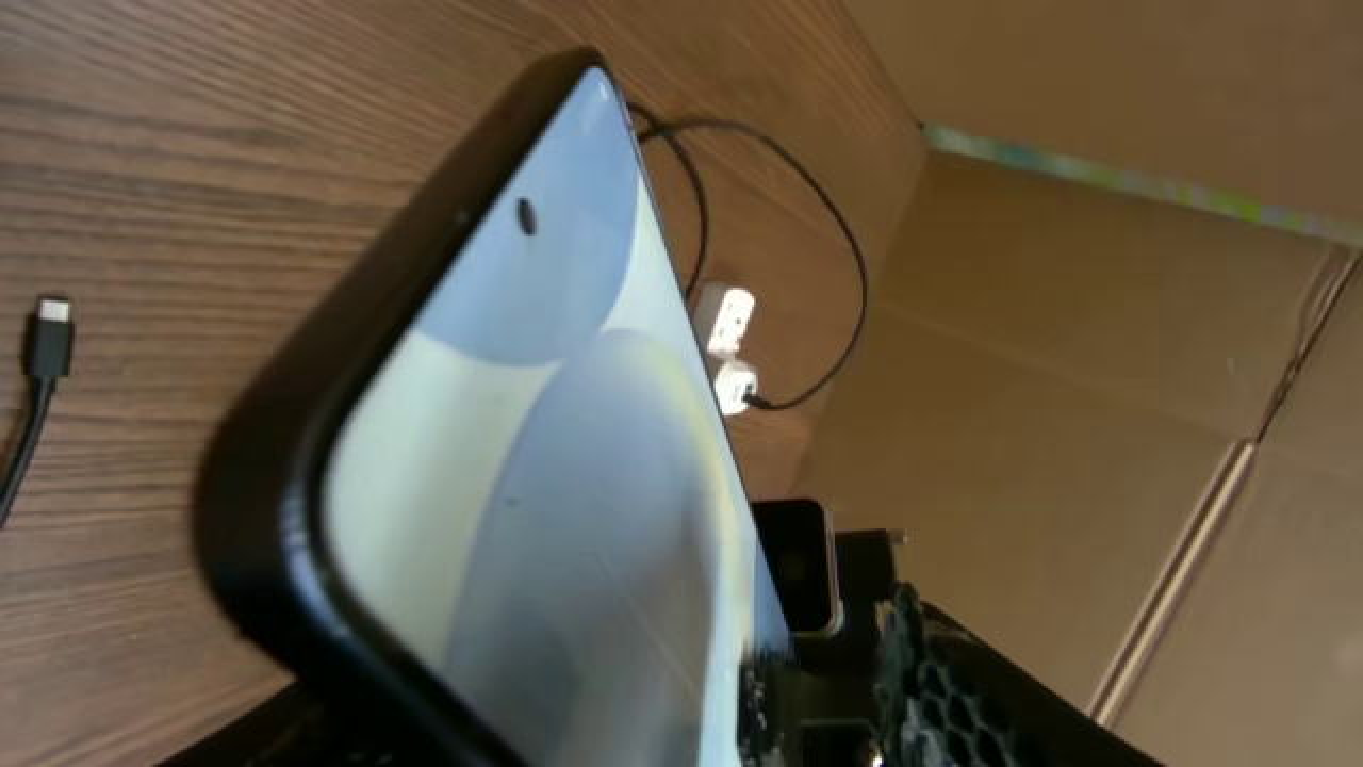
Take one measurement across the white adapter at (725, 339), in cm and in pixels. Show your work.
Physical span ~ 10.8 cm
Opposite edges: (724, 283), (727, 413)
Span in pixels = sqrt((727 - 724)**2 + (413 - 283)**2) = 130 px
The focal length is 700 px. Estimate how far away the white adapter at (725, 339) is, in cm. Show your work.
Distance from the camera = focal length * physical span / span in pixels = 700 * 10.8 / 130 = 58.2 cm
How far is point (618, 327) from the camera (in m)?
0.09
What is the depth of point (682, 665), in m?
0.10
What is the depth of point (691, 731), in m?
0.10
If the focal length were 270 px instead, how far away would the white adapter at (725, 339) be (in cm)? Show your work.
Distance from the camera = focal length * physical span / span in pixels = 270 * 10.8 / 130 = 22.4 cm
